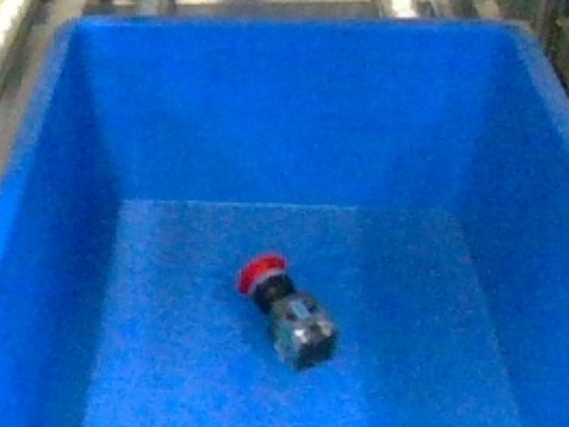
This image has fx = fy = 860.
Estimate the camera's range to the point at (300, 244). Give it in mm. Approx. 696 millimeters.
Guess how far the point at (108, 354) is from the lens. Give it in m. Approx. 0.586 meters.
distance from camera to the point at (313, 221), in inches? Approx. 28.5 inches.
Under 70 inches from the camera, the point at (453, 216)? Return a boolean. True
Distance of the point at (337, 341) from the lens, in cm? Approx. 60.5 centimeters.
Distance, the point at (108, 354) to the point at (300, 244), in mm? Approx. 188 millimeters.
